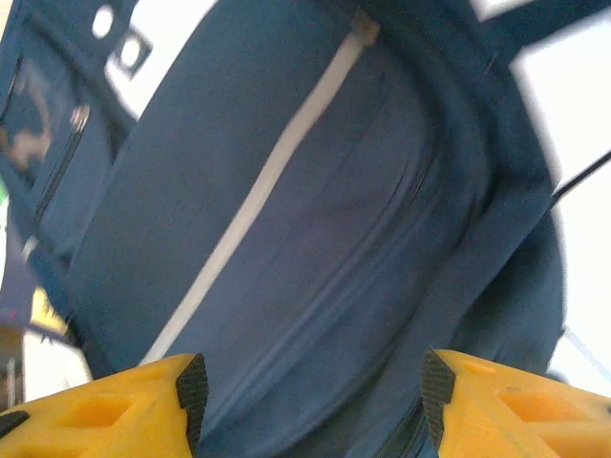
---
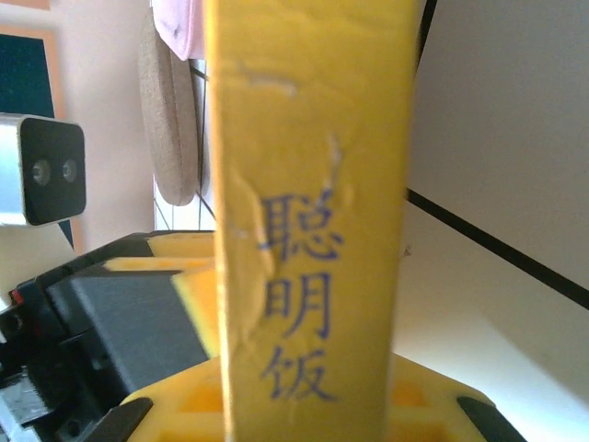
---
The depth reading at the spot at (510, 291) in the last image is 94 millimetres.
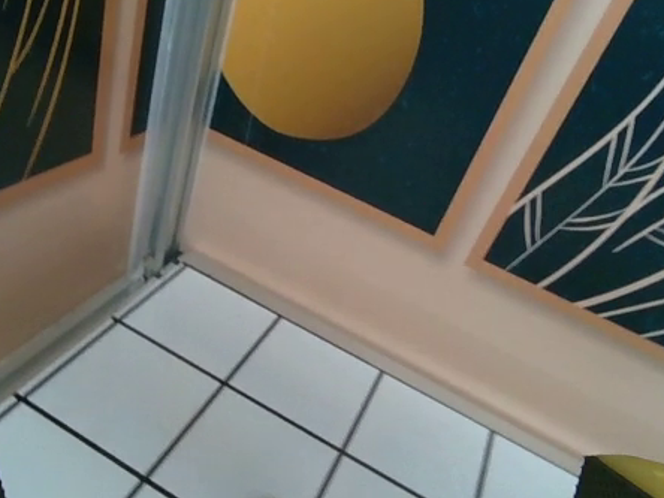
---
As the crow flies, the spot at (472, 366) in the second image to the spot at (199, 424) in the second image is 84 millimetres.
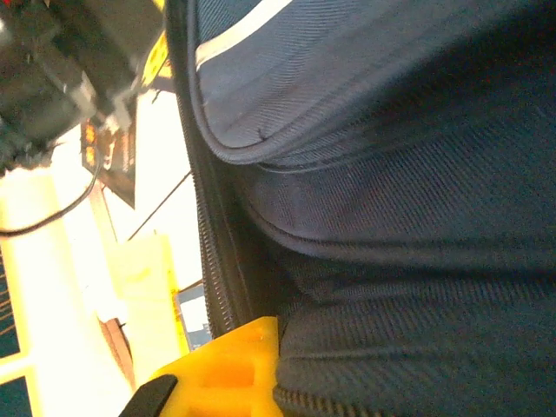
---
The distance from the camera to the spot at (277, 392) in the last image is 59 millimetres.
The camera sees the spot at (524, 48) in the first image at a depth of 168 millimetres.
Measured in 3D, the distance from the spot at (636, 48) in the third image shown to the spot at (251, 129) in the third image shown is 282 millimetres.
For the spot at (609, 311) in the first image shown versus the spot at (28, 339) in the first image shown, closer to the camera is the spot at (609, 311) in the first image shown.
